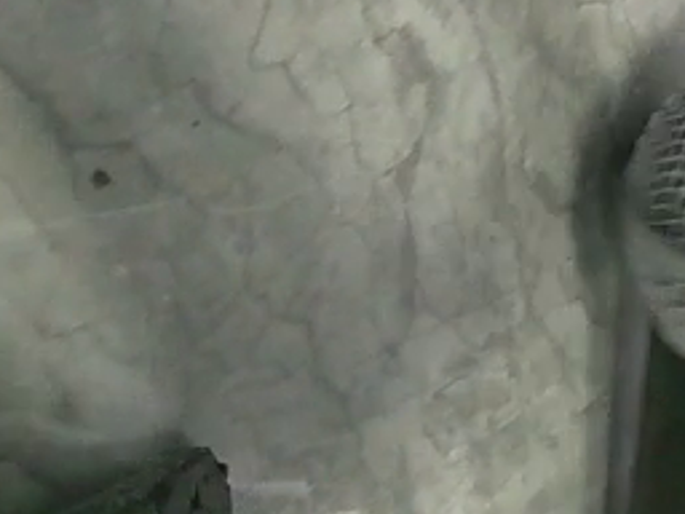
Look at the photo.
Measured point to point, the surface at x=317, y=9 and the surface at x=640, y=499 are 5in apart.
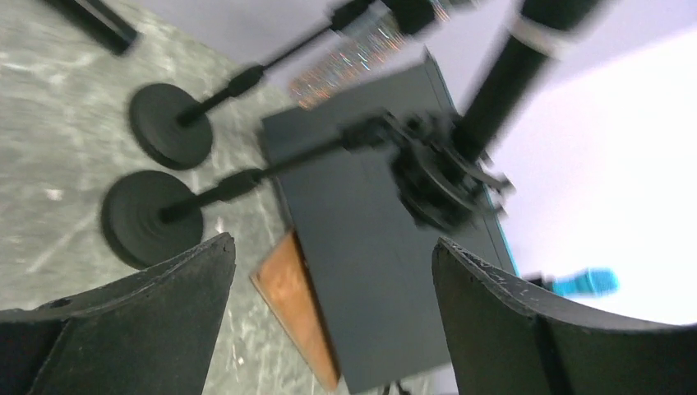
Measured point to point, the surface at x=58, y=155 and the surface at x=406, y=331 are 18in apart.
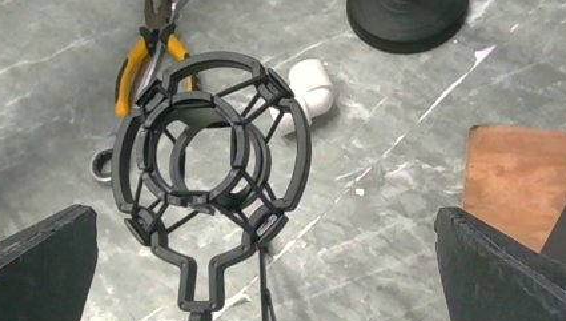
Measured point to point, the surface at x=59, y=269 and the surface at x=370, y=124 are 15in apart.
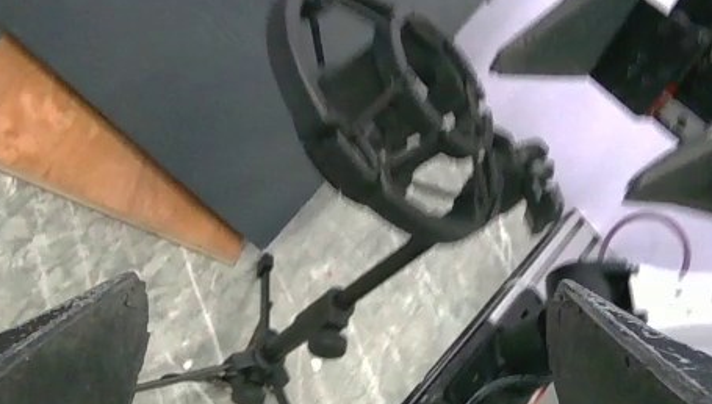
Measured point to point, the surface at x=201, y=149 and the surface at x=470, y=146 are 13in apart.
